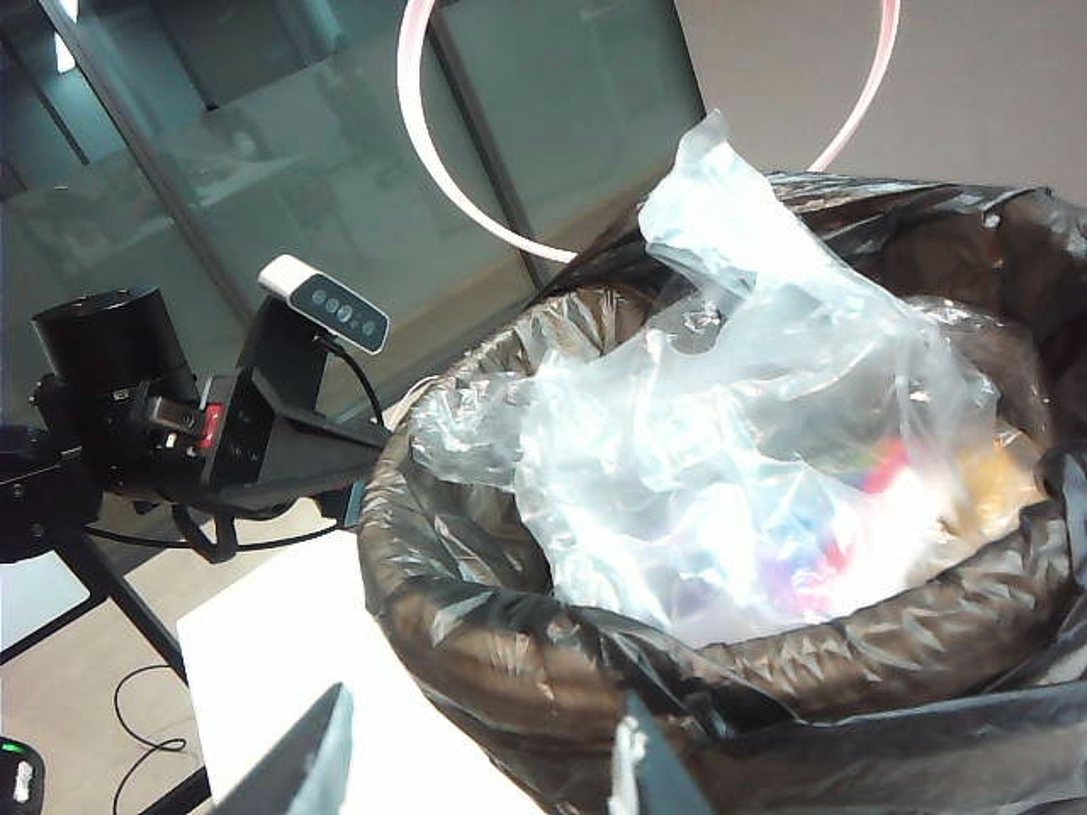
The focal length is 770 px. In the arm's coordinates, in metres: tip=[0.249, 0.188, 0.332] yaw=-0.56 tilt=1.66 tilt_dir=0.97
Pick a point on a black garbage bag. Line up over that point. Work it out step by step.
Black garbage bag: pixel (938, 700)
Spot straight below the gripper: below the image
Error right in the image: about 0.059 m
Error up in the image: about 0.034 m
Image right, in the arm's axes = (cos(yaw), sin(yaw)) = (cos(-0.56), sin(-0.56)) = (0.847, -0.531)
Image up, in the arm's axes = (-sin(yaw), cos(yaw)) = (0.531, 0.847)
Move = error right * image right + error up * image up = 0.059 * (0.847, -0.531) + 0.034 * (0.531, 0.847) = (0.068, -0.003) m
New position = tip + move = (0.249, 0.188) + (0.068, -0.003) = (0.317, 0.185) m
Distance to move = sqrt(0.068^2 + (-0.003)^2) = 0.068 m
Lined up already (within 0.02 m)? 0.068 >= 0.02, so no
